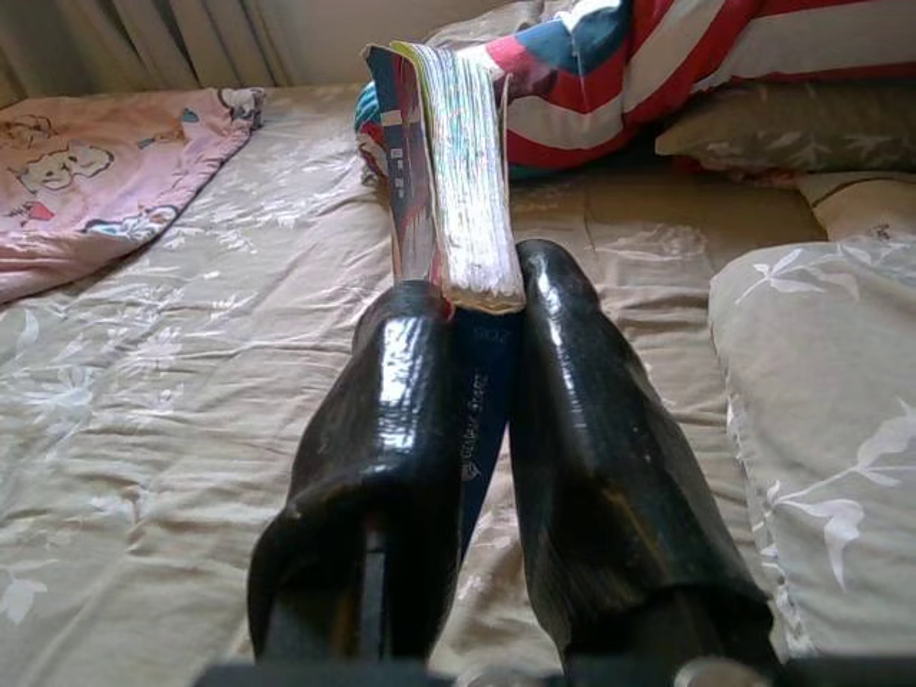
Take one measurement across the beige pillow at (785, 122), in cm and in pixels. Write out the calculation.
Physical span ≈ 10.9 cm
Endpoints: (785, 84), (786, 169)
Span in the image = √((786 - 785)² + (169 - 84)²) = 85 px
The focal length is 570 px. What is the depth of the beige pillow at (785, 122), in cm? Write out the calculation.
Depth = focal length × physical span / span in the image = 570 × 10.9 / 85 = 73.1 cm
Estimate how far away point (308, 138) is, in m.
1.153
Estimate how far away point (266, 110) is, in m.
1.282
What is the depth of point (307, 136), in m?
1.160
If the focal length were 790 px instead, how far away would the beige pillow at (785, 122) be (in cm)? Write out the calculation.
Depth = focal length × physical span / span in the image = 790 × 10.9 / 85 = 101.3 cm
